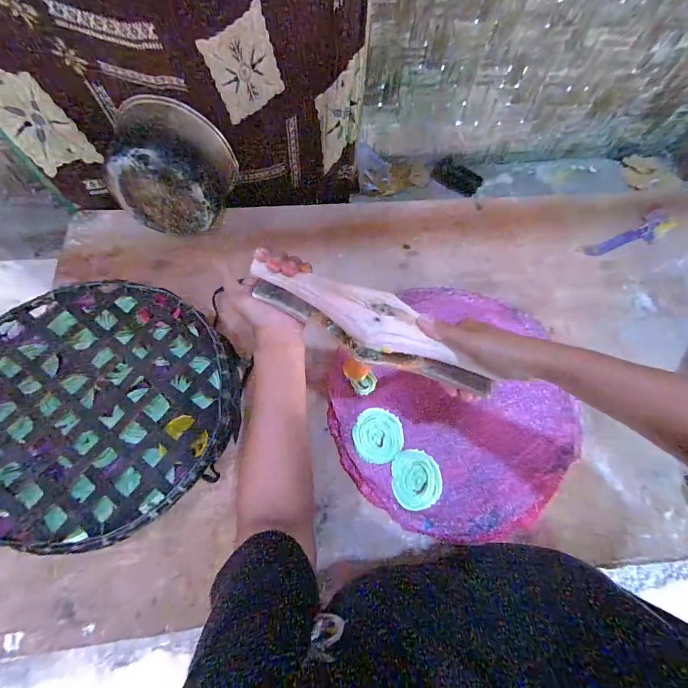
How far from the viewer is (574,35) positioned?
630 mm

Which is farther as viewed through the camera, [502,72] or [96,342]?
[502,72]

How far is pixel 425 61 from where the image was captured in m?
0.646

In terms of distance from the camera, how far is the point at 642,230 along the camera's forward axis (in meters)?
0.687

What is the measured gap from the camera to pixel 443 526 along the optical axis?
0.475 metres

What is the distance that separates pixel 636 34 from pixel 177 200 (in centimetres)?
85.3

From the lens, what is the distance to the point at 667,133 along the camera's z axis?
2.746 ft

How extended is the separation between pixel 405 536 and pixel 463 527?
0.262 feet

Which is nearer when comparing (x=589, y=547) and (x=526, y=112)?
(x=589, y=547)

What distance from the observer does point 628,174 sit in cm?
89.8

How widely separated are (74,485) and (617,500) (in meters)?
0.729

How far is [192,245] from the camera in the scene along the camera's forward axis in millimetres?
612

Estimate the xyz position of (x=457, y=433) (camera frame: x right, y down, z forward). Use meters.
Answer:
(0.169, 0.134, 0.526)

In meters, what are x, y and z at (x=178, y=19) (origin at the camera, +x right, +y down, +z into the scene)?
(-0.206, -0.404, 0.440)

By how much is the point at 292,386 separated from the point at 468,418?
280 mm

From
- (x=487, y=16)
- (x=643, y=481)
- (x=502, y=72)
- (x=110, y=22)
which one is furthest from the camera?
(x=502, y=72)

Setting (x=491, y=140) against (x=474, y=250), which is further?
(x=491, y=140)

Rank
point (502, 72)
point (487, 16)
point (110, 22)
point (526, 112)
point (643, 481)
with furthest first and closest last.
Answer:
point (526, 112) > point (502, 72) > point (487, 16) > point (643, 481) > point (110, 22)

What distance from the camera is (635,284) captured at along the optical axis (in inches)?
25.81

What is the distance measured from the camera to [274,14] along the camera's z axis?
0.442 metres

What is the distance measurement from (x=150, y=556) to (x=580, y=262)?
821mm

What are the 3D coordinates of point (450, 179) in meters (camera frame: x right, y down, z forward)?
(0.241, -0.374, 0.804)

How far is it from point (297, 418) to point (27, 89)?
0.580 meters
